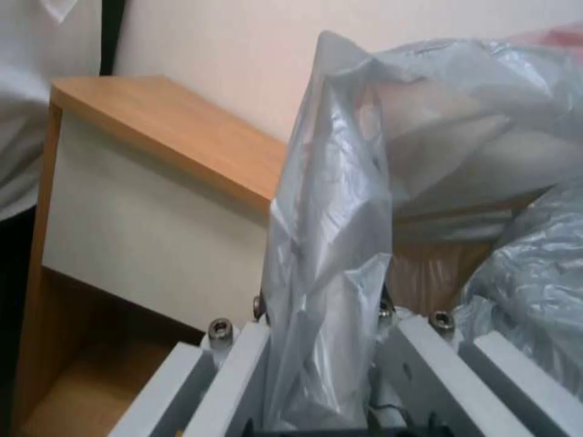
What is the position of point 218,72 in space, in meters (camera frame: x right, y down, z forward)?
(-0.151, -0.231, 0.605)

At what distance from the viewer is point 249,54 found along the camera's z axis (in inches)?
23.61

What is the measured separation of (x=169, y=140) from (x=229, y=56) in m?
0.33

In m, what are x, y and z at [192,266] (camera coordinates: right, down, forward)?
(-0.121, 0.040, 0.358)

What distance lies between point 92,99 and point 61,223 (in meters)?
0.11

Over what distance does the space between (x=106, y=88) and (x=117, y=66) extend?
283 mm

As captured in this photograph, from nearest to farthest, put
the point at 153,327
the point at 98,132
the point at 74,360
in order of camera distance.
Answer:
the point at 98,132
the point at 74,360
the point at 153,327

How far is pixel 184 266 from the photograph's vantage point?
358 mm

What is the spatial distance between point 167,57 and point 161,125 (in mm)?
305

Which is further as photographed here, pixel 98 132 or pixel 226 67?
pixel 226 67

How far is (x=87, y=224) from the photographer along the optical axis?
336 millimetres

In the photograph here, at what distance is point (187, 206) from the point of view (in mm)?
337

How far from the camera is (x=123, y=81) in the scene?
0.43 metres

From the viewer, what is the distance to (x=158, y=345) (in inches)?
24.15

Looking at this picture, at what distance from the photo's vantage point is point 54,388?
18.23 inches

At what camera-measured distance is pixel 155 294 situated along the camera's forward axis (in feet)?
1.20

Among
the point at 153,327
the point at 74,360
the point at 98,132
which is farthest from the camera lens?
the point at 153,327

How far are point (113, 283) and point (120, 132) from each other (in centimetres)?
14.4

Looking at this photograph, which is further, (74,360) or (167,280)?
(74,360)

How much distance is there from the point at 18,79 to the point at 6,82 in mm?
18

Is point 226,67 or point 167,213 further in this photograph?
point 226,67

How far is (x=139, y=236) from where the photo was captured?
0.34m

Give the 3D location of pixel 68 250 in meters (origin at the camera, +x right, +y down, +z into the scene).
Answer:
(-0.264, 0.026, 0.344)
